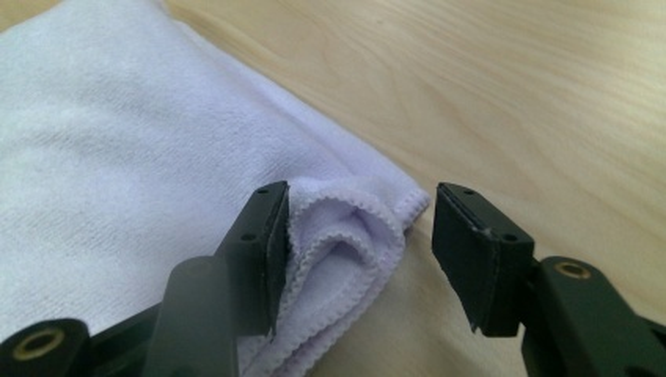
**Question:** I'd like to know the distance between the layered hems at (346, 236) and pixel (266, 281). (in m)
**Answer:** Just about 0.026 m.

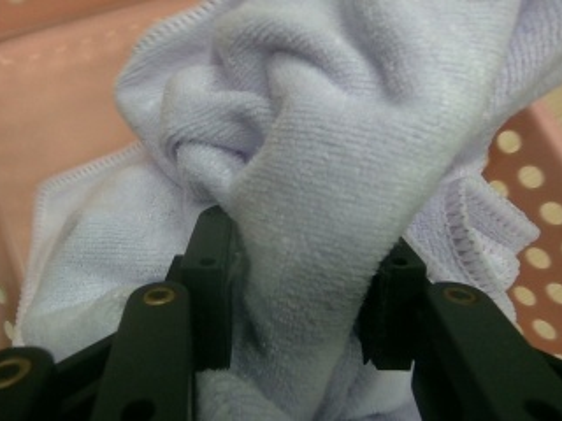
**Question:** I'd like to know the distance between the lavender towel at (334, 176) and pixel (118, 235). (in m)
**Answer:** Just about 0.061 m.

